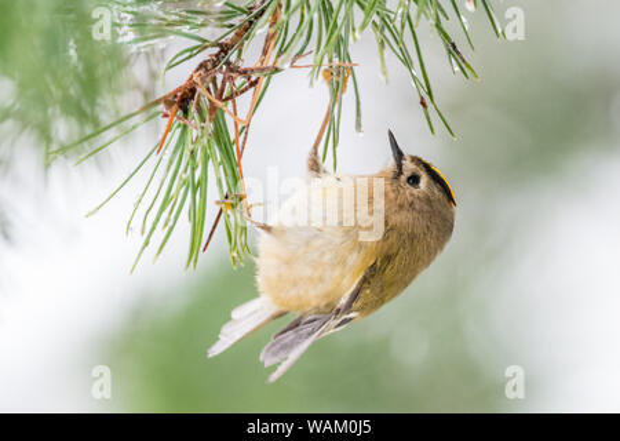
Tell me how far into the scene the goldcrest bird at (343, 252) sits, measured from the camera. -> 27 cm
